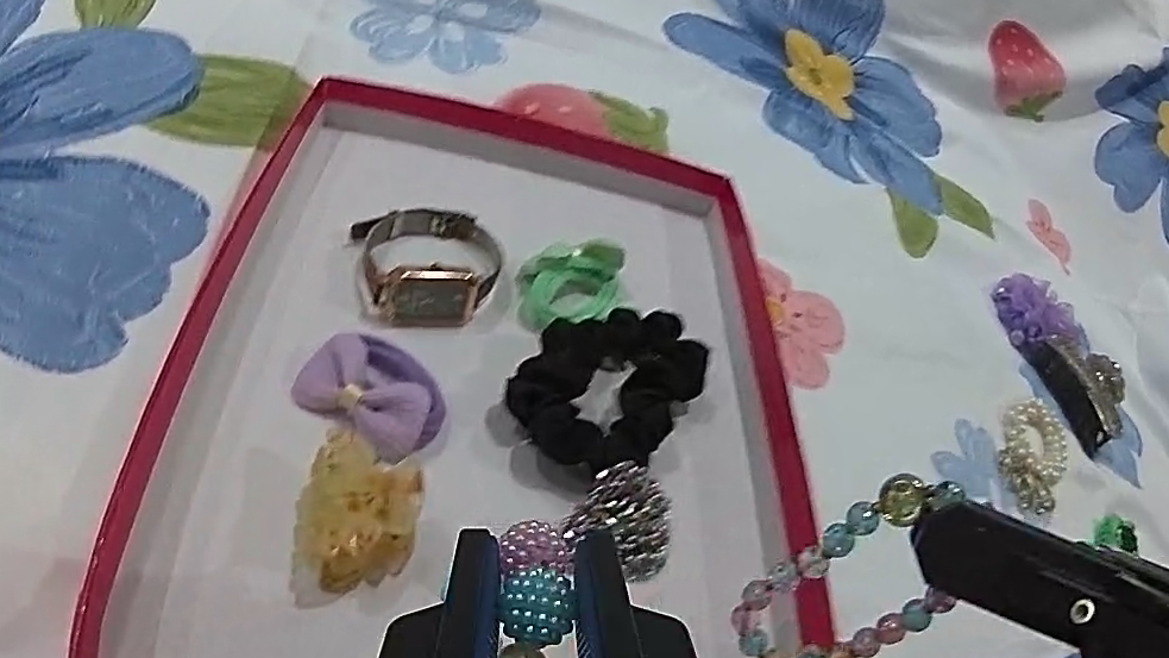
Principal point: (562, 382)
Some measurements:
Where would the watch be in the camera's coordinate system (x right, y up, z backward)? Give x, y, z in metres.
(-0.045, 0.028, -0.268)
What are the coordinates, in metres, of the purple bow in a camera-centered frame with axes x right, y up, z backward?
(-0.058, -0.003, -0.240)
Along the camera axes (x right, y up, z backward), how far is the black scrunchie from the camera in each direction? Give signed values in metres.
(0.050, 0.001, -0.264)
